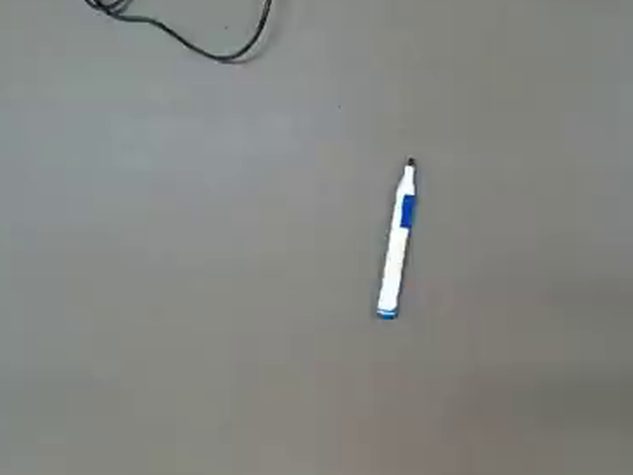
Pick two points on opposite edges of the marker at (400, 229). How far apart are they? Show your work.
Actual size ≈ 13.7 cm
Opposite edges: (385, 319), (412, 159)
Apparent size = sqrt((412 - 385)^2 + (319 - 159)^2) = 162 px
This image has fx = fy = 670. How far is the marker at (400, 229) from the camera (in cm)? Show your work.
Depth = focal length * actual size / apparent size = 670 * 13.7 / 162 = 56.7 cm
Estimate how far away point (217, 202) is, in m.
0.58
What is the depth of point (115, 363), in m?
0.61
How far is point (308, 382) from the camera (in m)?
0.60
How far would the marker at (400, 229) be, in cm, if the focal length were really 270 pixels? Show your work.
Depth = focal length * actual size / apparent size = 270 * 13.7 / 162 = 22.8 cm
